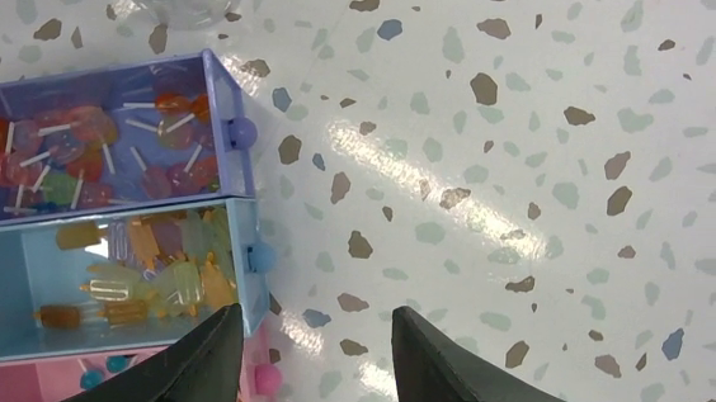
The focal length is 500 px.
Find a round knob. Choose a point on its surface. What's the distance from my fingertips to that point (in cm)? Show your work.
Where the fingertips would meet: pixel (315, 316), depth ≈ 14.9 cm
Round knob: pixel (243, 133), depth ≈ 28.6 cm
Forward = object depth − fingertip depth = 28.6 − 14.9 = 13.7 cm
Right of the fingertips ≈ -4.2 cm
Down from the fingertips ≈ -8.8 cm
Total distance = √(forward² + right² + down²) = √(13.7² + (-4.2)² + (-8.8)²) = 16.8 cm
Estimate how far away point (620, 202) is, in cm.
32.0
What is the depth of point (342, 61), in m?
0.32
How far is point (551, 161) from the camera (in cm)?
32.0
